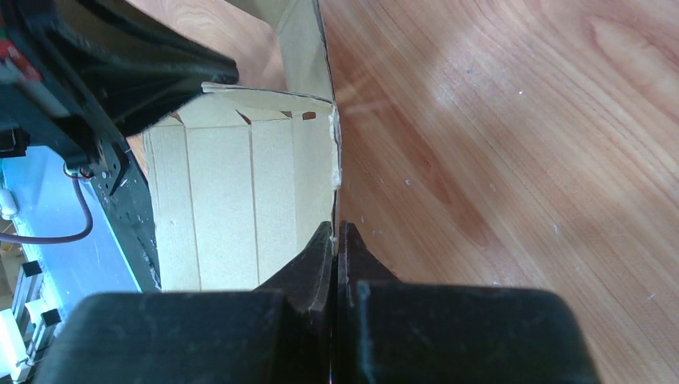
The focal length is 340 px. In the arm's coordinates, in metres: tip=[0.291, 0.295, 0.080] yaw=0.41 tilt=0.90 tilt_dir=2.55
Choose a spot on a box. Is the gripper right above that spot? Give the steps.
Box: at (243, 151)
Spot straight below the gripper: (390, 205)
Error right in the picture ≈ -0.120 m
Error up in the picture ≈ 0.029 m
Picture right, in the arm's axes = (cos(yaw), sin(yaw)) = (cos(0.41), sin(0.41)) = (0.917, 0.399)
Picture up, in the arm's axes = (-sin(yaw), cos(yaw)) = (-0.399, 0.917)
Move = error right * picture right + error up * picture up = -0.120 * (0.917, 0.399) + 0.029 * (-0.399, 0.917) = (-0.122, -0.021) m
Target = tip + move = (0.291, 0.295) + (-0.122, -0.021) = (0.169, 0.274) m
Distance to move = sqrt((-0.122)^2 + (-0.021)^2) = 0.124 m
Lined up (within 0.02 m)? 0.124 >= 0.02, so no
